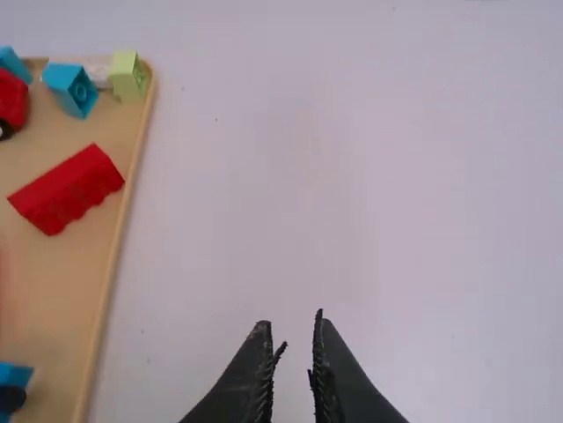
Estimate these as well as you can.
Q: For this photo, is the red ridged brick near (x=66, y=189) or the pale yellow-green block near (x=129, y=75) closer to the camera?
A: The red ridged brick
Q: Would a 2 in slot accommodate the red ridged brick near (x=66, y=189) widthwise? Return a boolean.
A: True
Q: Distance of the red ridged brick near (x=66, y=189) relative to the pale yellow-green block near (x=129, y=75)? Round it.
A: ~5 in
